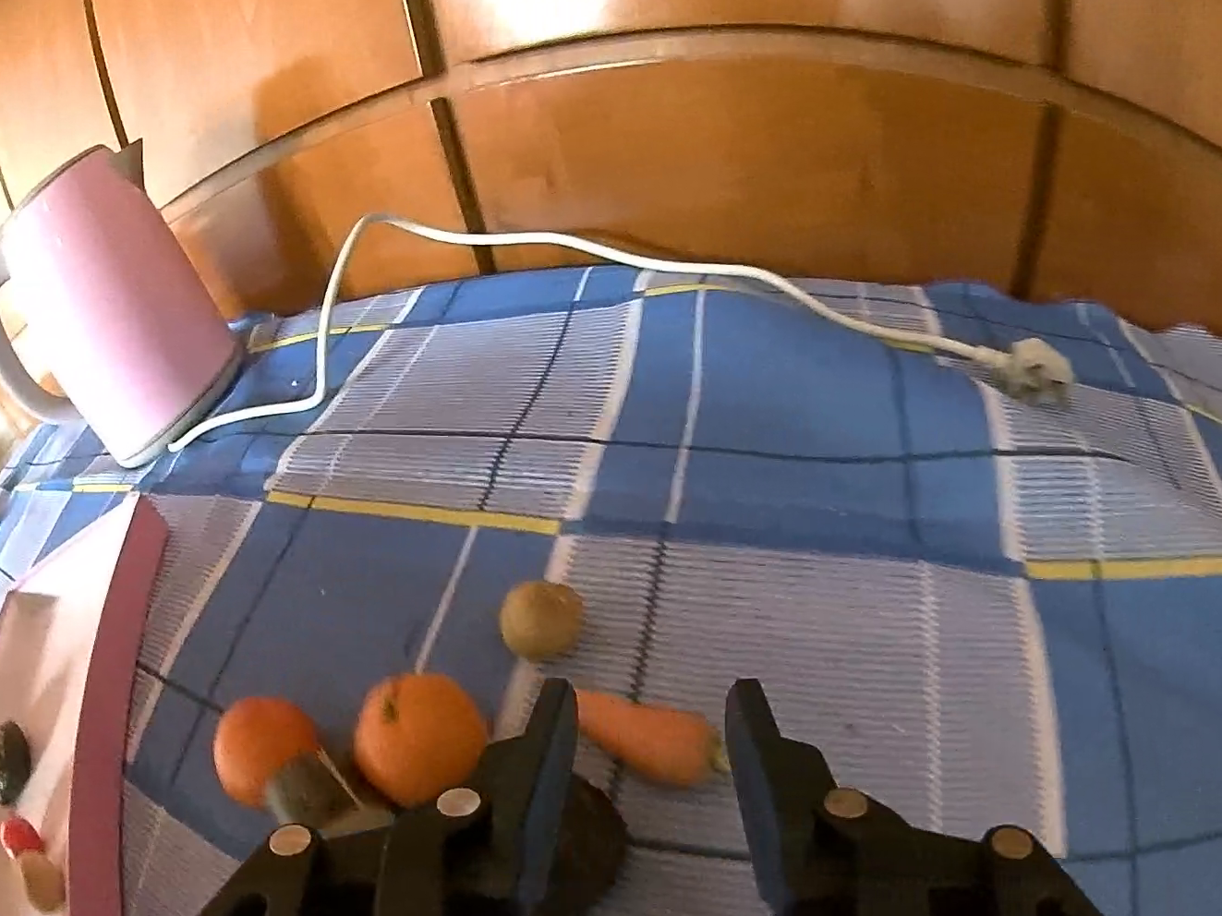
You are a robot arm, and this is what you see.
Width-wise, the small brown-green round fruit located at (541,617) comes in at 2.7 centimeters.
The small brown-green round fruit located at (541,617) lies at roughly 17.3 centimeters from the camera.
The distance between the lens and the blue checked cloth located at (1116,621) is 16.1 centimeters.
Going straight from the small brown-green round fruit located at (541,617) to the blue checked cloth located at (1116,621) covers 21.1 centimeters.
